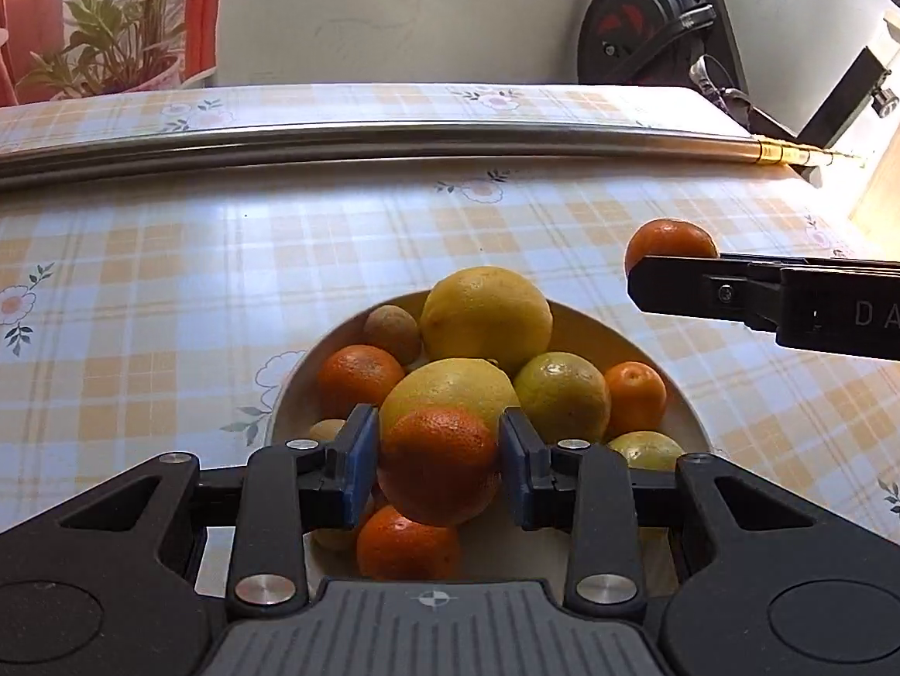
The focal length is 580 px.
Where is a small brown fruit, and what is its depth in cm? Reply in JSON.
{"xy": [392, 333], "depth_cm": 26.2}
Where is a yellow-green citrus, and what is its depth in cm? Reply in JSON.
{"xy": [560, 394], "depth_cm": 22.9}
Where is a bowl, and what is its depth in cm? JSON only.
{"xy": [292, 391], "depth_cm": 23.6}
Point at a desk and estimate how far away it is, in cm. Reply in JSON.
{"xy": [135, 262], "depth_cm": 30.9}
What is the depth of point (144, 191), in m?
0.358
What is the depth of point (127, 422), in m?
0.235
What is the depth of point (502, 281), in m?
0.260
